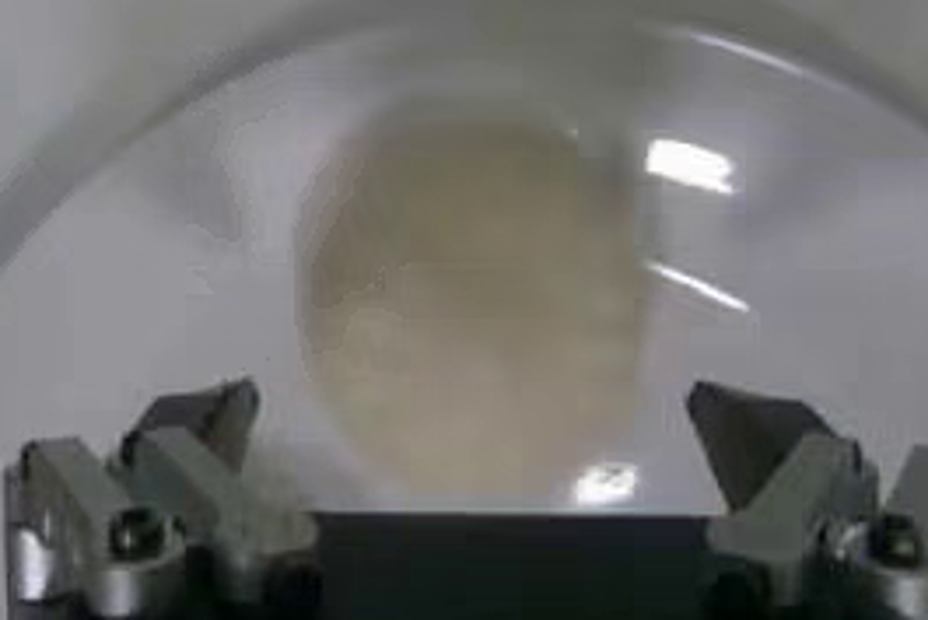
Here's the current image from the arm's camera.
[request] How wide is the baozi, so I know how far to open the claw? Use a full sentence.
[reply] The true width of the baozi is 8.5 cm.
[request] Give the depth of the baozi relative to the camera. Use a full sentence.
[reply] The distance from the camera to the baozi comes out to 28.2 cm.
